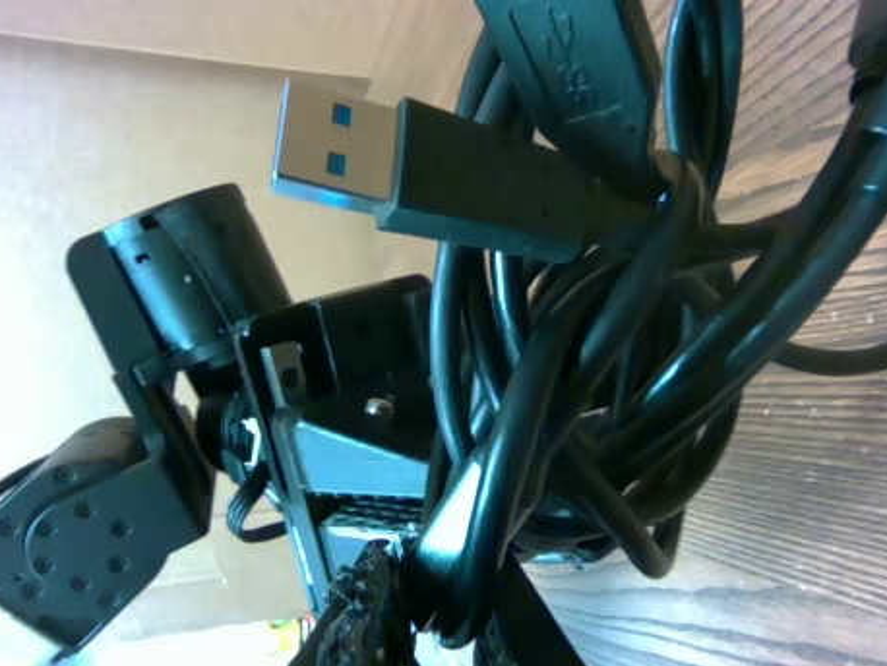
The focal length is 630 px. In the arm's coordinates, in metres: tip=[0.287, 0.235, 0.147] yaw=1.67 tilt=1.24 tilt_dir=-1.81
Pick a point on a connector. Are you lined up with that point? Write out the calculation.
Connector: pixel (458, 184)
Spot straight below the gripper: (617, 549)
Gap right in the image ~ 0.007 m, ignoring height (the point only appears left of the landing spot because of the viewpoint)
Gap up in the image ~ 0.057 m
Image right, in the arm's axes = (cos(yaw), sin(yaw)) = (cos(1.67), sin(1.67)) = (-0.099, 0.995)
Image up, in the arm's axes = (-sin(yaw), cos(yaw)) = (-0.995, -0.099)
Move = gap right * image right + gap up * image up = 0.007 * (-0.099, 0.995) + 0.057 * (-0.995, -0.099) = (-0.057, 0.001) m
Goal = tip + move = (0.287, 0.235) + (-0.057, 0.001) = (0.230, 0.236) m
Distance to move = sqrt((-0.057)**2 + 0.001**2) = 0.057 m
Lined up (within 0.02 m)? 0.057 >= 0.02, so no
